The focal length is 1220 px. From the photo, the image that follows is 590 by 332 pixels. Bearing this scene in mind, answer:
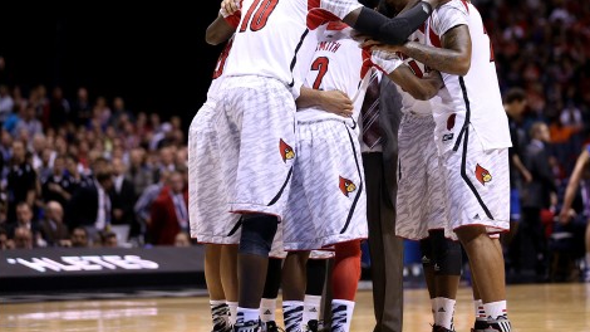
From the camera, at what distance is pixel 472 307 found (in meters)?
10.00

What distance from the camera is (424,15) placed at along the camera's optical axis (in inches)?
225

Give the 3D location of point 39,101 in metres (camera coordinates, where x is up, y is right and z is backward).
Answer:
(0.99, -3.91, -18.87)

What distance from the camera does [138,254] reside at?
13.1m

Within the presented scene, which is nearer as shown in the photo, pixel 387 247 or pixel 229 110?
pixel 229 110

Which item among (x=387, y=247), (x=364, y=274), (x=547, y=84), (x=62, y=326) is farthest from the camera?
(x=547, y=84)

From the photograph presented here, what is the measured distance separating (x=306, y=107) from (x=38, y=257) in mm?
7026

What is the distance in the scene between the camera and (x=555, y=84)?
23879mm

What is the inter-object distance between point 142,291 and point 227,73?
22.5 feet

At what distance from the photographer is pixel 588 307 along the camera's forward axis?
32.7 ft

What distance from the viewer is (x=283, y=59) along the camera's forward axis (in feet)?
18.9

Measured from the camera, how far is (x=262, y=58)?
18.9 ft

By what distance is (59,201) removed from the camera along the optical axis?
15.0 meters

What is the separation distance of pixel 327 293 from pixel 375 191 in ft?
2.20

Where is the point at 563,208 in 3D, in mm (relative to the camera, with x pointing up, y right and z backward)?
(-516, 3285, -14872)

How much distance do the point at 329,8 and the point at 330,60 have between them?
0.53m

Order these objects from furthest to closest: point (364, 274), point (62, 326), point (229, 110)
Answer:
point (364, 274) > point (62, 326) > point (229, 110)

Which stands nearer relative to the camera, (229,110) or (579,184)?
(229,110)

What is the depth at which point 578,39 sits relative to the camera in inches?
1011

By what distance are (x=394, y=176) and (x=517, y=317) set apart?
2693 millimetres

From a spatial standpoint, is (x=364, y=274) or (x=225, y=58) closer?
(x=225, y=58)

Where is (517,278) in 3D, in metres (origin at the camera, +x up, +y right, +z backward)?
(-1.35, 2.67, -14.57)

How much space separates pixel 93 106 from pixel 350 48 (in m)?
15.7
